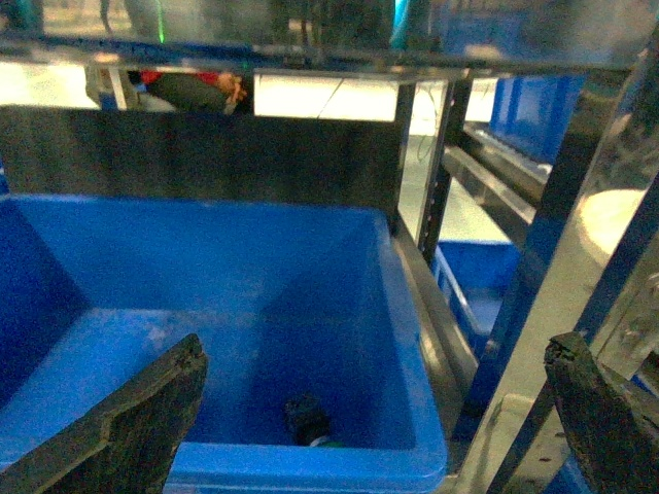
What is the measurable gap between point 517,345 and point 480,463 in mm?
158

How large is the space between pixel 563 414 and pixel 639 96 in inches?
6.92

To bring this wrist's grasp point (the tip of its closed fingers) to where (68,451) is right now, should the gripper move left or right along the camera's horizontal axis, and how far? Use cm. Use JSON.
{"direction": "left", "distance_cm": 5.1}

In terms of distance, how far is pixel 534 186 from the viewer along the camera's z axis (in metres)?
0.56

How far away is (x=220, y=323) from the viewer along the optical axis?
0.56 m

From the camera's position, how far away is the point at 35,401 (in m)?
0.45

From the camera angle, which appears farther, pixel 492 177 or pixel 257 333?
pixel 492 177

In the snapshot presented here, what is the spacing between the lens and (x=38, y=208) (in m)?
0.50

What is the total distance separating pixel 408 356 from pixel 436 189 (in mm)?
707

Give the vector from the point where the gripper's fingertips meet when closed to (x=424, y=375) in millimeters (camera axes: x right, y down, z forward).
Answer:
(48, 56, 174)

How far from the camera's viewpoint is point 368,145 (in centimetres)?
48.6

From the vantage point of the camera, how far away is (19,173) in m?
0.51

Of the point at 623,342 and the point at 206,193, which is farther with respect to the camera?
the point at 206,193

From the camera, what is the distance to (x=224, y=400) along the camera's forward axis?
0.46m

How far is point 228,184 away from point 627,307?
0.42 metres

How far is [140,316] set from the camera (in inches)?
22.24

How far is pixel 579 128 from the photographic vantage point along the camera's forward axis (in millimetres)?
223

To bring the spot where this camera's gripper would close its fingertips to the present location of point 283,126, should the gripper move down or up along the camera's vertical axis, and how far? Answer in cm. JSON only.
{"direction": "up", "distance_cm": 17.2}

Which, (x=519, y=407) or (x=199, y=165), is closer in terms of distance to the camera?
(x=519, y=407)

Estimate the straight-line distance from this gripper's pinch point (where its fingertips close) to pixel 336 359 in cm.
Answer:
42.6

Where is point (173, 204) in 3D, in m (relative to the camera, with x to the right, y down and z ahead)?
(-0.196, -0.062, 0.498)

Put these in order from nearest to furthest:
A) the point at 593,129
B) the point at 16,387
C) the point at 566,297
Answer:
the point at 593,129
the point at 566,297
the point at 16,387

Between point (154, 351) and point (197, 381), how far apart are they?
46.6cm

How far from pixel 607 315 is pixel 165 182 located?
0.47 meters

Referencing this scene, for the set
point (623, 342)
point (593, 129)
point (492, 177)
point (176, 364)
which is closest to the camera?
point (176, 364)

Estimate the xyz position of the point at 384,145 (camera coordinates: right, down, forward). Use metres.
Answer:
(0.055, -0.129, 0.487)

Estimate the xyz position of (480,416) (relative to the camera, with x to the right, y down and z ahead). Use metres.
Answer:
(0.120, 0.135, 0.351)
